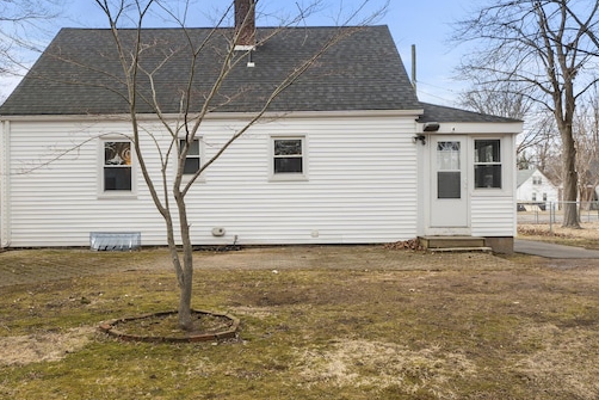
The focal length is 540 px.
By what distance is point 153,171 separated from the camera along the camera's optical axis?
12722mm

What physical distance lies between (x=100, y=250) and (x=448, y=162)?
334 inches

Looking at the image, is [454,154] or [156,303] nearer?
[156,303]

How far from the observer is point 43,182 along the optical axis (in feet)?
41.7

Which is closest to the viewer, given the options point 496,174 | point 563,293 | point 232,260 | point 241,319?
point 241,319

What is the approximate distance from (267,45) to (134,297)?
1035cm

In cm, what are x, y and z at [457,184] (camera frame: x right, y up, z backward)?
(371, 37, -1284)

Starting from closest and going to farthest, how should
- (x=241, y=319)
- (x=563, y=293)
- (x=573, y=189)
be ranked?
1. (x=241, y=319)
2. (x=563, y=293)
3. (x=573, y=189)

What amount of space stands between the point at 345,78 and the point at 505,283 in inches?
296

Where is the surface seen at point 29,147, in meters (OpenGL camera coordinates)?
(-6.55, 1.27, -12.66)

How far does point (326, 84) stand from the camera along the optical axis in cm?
1378

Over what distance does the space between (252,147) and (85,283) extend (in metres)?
5.95

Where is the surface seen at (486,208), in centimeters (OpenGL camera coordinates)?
(435, -19, -1279)

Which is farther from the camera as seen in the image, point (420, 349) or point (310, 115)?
point (310, 115)

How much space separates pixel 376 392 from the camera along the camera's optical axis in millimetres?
3776

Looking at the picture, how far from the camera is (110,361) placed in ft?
14.0

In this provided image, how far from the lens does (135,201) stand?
12.8m

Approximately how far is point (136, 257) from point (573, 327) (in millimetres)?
8491

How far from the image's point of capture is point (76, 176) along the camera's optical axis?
12742 mm

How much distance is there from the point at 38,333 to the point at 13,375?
123 cm

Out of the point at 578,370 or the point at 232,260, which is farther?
the point at 232,260

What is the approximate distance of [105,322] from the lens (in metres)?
5.37

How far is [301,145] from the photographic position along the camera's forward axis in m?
13.1
